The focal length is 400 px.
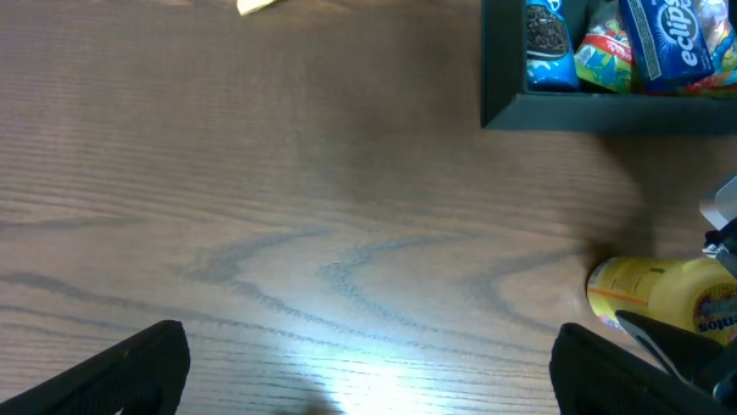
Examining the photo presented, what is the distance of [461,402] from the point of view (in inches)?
11.80

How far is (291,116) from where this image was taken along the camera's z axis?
0.32 m

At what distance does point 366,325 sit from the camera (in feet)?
1.00

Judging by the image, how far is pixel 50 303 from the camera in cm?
30.8

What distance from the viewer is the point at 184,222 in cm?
31.1

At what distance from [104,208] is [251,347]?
0.532 ft

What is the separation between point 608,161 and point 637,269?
3.86 inches

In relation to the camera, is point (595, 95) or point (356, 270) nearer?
point (595, 95)

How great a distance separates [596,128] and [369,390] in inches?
10.42

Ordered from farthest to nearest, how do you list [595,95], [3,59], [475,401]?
[3,59] > [475,401] > [595,95]

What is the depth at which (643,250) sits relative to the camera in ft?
1.00

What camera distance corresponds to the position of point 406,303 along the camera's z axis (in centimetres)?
30.5

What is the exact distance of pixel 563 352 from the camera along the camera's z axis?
90mm

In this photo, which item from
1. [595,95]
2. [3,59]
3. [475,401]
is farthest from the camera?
[3,59]

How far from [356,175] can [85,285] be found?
0.757ft

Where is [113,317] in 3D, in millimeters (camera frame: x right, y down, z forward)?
(-200, 86, 307)

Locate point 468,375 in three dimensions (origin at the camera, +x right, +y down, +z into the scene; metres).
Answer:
(0.076, 0.128, 0.301)

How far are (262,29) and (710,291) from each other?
1.144ft

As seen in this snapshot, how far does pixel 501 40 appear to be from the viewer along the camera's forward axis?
26.9 cm

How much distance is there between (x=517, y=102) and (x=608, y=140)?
0.11 metres

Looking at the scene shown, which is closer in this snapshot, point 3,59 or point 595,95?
point 595,95

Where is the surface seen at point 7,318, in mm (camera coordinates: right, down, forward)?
(-284, 87, 308)

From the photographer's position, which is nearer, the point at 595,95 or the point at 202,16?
the point at 595,95
